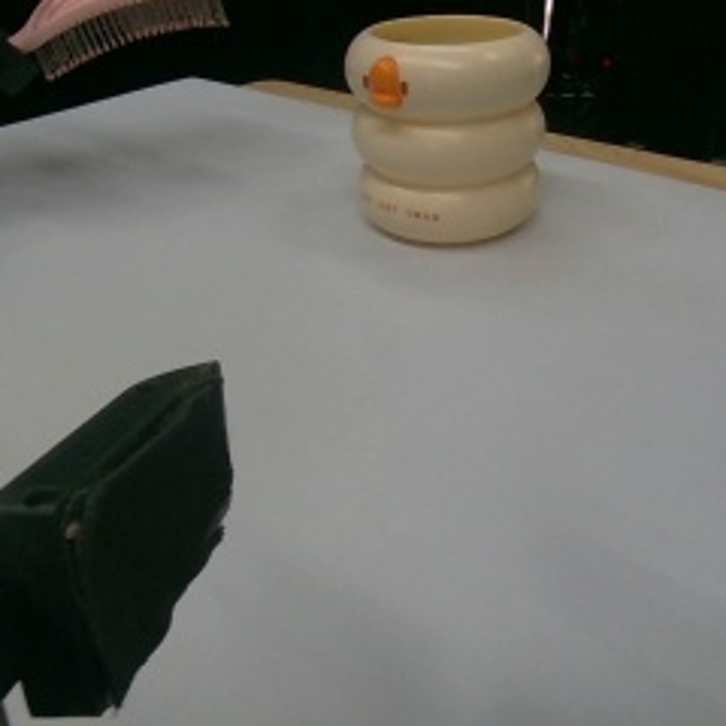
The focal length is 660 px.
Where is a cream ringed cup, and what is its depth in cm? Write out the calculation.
Pixel: (449, 134)
Edges: (355, 130), (542, 130)
Size in the image = 542 - 355 = 187 px
Actual size: about 9.4 cm
Depth = focal length * actual size / size in the image = 660 * 9.4 / 187 = 33.2 cm
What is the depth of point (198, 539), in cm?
8.0
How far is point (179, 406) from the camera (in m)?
0.077
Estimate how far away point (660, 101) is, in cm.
172.5
